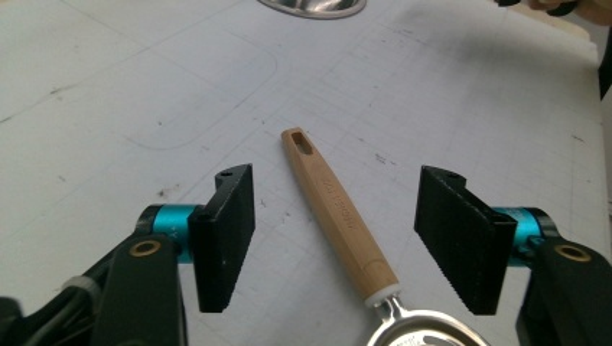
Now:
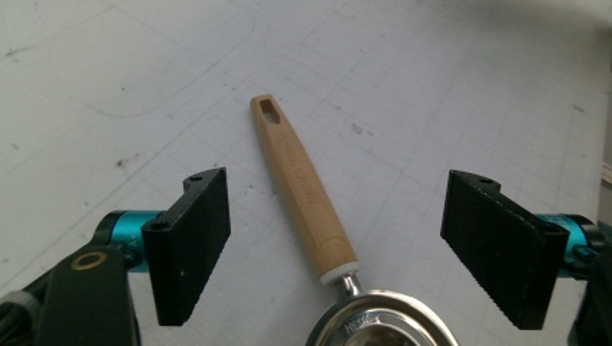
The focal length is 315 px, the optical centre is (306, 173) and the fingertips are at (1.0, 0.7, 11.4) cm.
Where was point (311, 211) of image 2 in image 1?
[351, 235]
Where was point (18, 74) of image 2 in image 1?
[62, 110]
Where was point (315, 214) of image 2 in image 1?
[356, 238]
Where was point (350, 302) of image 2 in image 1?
[398, 322]
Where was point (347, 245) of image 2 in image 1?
[388, 268]
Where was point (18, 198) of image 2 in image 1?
[66, 228]
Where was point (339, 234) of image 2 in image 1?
[380, 257]
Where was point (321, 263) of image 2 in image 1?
[366, 286]
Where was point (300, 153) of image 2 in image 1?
[335, 182]
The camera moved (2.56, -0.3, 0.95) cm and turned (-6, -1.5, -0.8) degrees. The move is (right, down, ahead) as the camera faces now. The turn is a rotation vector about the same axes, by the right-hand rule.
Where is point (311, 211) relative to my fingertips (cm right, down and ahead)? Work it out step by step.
Same point in image 1: (351, 235)
Lens distortion: small
Corrected for the turn = (351, 235) rotated by (6, 1.5, 0.8) degrees = (358, 202)
Shift in x = 358 - 311 = 47 px
Pixels from centre = 358 - 306 = 52 px
Depth = (focal length * move right - pixels from centre * move ahead) / shift = (315 * 2.56 - 52 * 0.95) / 47 = (806.4 - 49.4) / 47 = 757 / 47 = 16.1 cm
Right of the camera = (x - centre x) * depth / focal length = (311 - 306) * 16.1 / 315 = 0.3 cm
Down from the camera = (y - centre y) * depth / focal length = (211 - 173) * 16.1 / 315 = 1.9 cm
From the fingertips = (right, down, depth) - fingertips = (0.3, 1.9, 16.1) - (1.0, 0.7, 11.4) = (-0.7, 1.2, 4.7) cm
Would the fingertips close on that exact spot? no
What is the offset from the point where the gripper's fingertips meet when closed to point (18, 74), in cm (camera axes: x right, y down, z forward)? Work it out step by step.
Same point in image 1: (62, 110)
Lens distortion: small
Corrected for the turn = (62, 110) rotated by (6, 1.5, 0.8) degrees = (70, 73)
Shift in x = 70 - 18 = 52 px
Pixels from centre = 70 - 306 = -236 px
Depth = (focal length * move right - pixels from centre * move ahead) / shift = (315 * 2.56 - (-236) * 0.95) / 52 = (806.4 - (-224.2)) / 52 = 1030.6 / 52 = 19.8 cm
Right of the camera ~ -18.3 cm
Down from the camera ~ -6.3 cm
From the fingertips = (right, down, depth) - fingertips = (-18.3, -6.3, 19.8) - (1.0, 0.7, 11.4) = (-19.3, -7.0, 8.4) cm
Would the fingertips close on that exact spot? no
